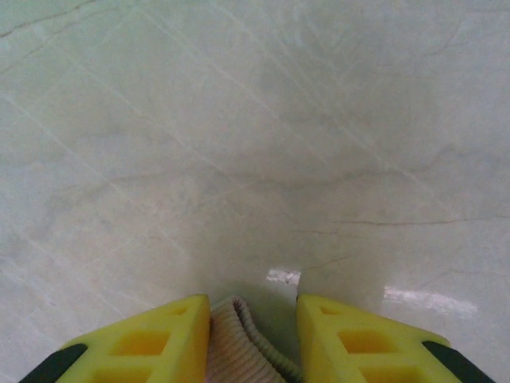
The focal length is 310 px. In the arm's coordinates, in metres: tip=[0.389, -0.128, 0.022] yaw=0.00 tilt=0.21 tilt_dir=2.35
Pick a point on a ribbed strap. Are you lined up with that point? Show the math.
Ribbed strap: pixel (240, 344)
Where the gripper would land: (253, 311)
Offset right in the picture ≈ -0.002 m
Offset up in the picture ≈ -0.005 m
Picture right, in the arm's axes = (cos(yaw), sin(yaw)) = (cos(0.00), sin(0.00)) = (1.000, 0.000)
Picture up, in the arm's axes = (-sin(yaw), cos(yaw)) = (0.000, 1.000)
Move = offset right × picture right + offset up × picture up = -0.002 × (1.000, 0.000) + (-0.005) × (0.000, 1.000) = (-0.002, -0.005) m
Goal = tip + move = (0.389, -0.128) + (-0.002, -0.005) = (0.387, -0.133) m
Distance to move = √((-0.002)² + (-0.005)²) = 0.005 m
Lined up (within 0.02 m)? 0.005 < 0.02, so yes
